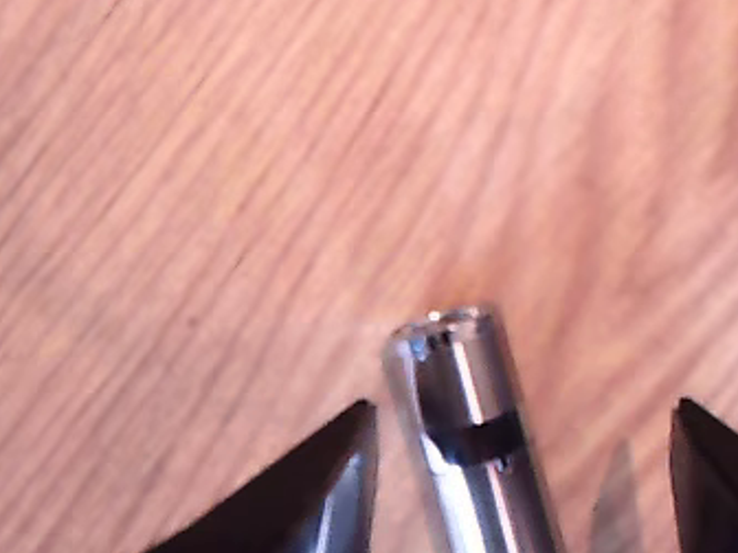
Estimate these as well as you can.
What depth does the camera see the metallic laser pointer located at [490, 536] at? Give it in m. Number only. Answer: 0.139
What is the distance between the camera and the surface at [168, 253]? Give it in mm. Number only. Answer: 145
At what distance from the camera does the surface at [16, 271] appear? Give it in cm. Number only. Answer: 14.2
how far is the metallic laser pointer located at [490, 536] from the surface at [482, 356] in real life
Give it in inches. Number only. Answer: 1.0
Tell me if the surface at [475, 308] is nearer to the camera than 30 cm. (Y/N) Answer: Y
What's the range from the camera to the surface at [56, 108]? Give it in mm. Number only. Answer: 142
